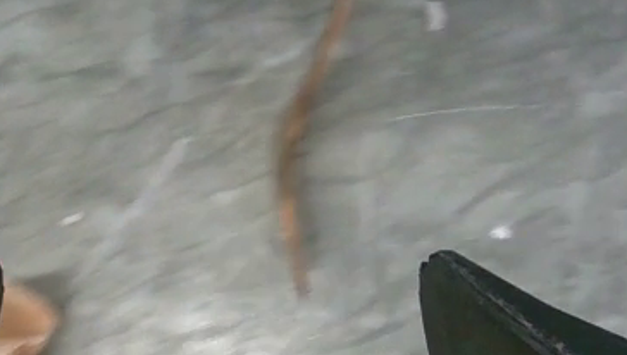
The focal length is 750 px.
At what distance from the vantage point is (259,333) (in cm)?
24.2

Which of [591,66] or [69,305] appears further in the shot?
[69,305]

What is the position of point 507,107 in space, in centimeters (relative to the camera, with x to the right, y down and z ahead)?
(5.6, -2.0, 22.4)

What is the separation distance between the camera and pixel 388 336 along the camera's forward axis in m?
0.240

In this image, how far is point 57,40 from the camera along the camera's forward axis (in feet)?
0.739

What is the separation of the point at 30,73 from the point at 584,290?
18.3 cm

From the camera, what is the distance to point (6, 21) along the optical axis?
0.225m

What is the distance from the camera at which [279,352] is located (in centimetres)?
24.3

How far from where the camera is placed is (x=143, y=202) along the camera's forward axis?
0.235 metres

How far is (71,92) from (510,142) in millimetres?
134

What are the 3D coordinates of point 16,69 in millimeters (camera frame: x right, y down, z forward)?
(-94, -34, 228)

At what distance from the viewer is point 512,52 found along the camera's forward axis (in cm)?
22.1

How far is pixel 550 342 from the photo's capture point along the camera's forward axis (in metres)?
0.096

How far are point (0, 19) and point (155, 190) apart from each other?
72 millimetres

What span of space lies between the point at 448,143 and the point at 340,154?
1.27 inches

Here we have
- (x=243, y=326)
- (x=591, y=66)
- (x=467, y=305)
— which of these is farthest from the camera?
(x=243, y=326)

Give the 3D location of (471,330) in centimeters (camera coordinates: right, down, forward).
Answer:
(2.4, 2.3, 11.8)

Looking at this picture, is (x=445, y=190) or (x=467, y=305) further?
(x=445, y=190)

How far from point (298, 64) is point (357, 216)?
5.0 centimetres

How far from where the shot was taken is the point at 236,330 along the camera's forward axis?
242 millimetres

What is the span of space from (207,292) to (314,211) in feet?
0.144

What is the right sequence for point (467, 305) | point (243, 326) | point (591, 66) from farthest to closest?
point (243, 326) → point (591, 66) → point (467, 305)
